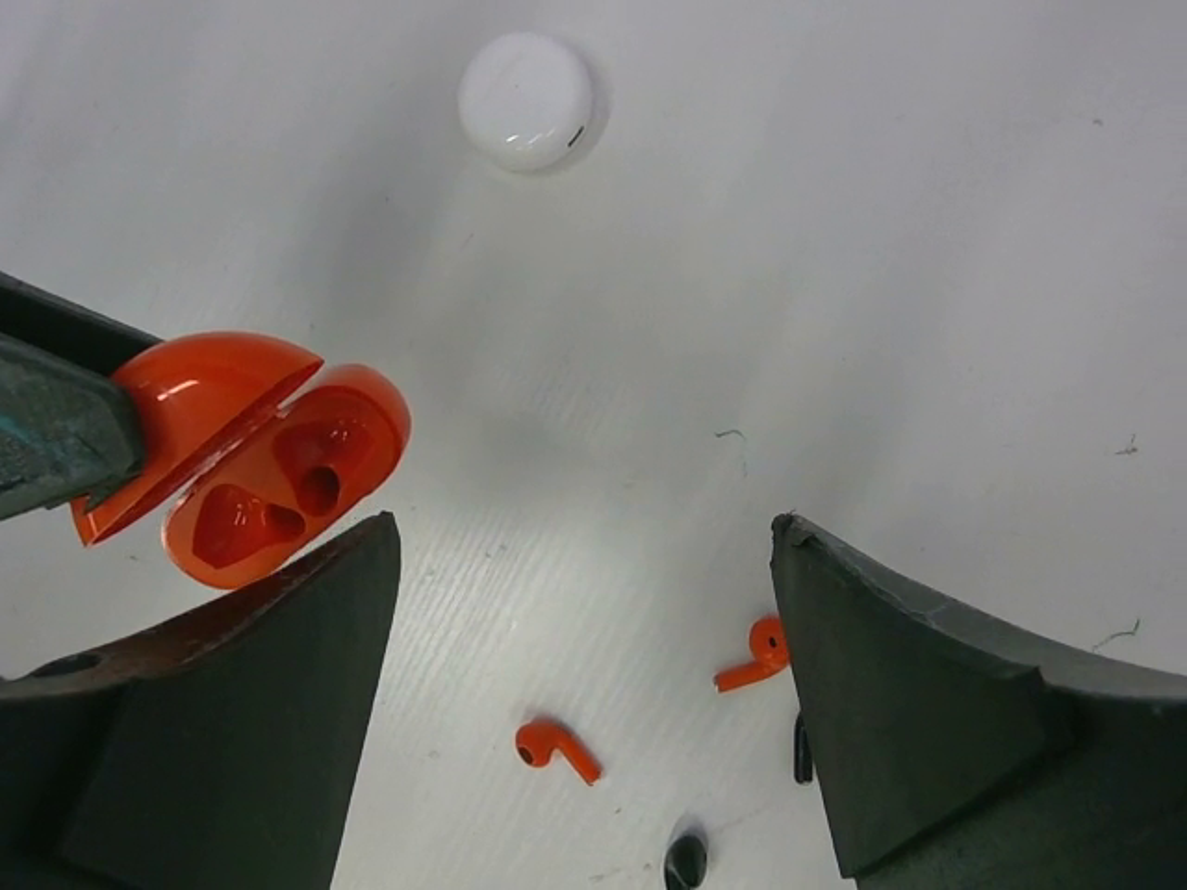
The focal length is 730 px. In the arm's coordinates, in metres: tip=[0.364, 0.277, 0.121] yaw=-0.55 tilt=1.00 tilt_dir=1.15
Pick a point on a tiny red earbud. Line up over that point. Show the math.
Tiny red earbud: at (542, 737)
Going straight down, the gripper lands at: (645, 524)
Error right in the image ≈ -0.036 m
Error up in the image ≈ -0.074 m
Image right, in the arm's axes = (cos(yaw), sin(yaw)) = (cos(-0.55), sin(-0.55)) = (0.853, -0.523)
Image up, in the arm's axes = (-sin(yaw), cos(yaw)) = (0.523, 0.853)
Move = error right × image right + error up × image up = -0.036 × (0.853, -0.523) + (-0.074) × (0.523, 0.853) = (-0.069, -0.044) m
Goal = tip + move = (0.364, 0.277) + (-0.069, -0.044) = (0.295, 0.233) m
Distance to move = √((-0.069)² + (-0.044)²) = 0.082 m
Lined up already (within 0.02 m)? 0.082 ≥ 0.02, so no
